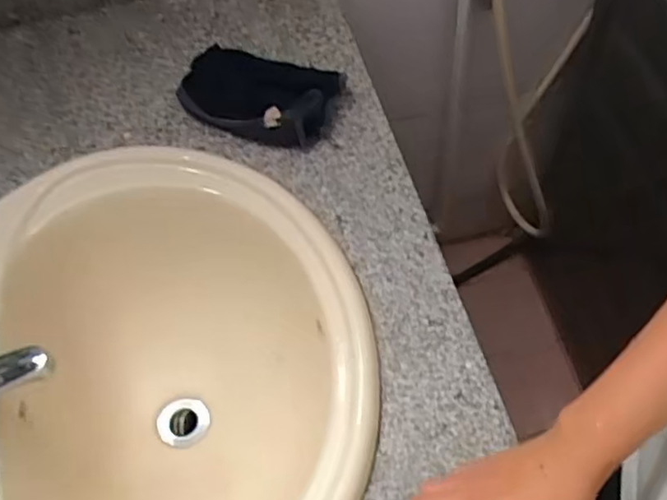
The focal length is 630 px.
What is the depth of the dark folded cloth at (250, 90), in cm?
72.5
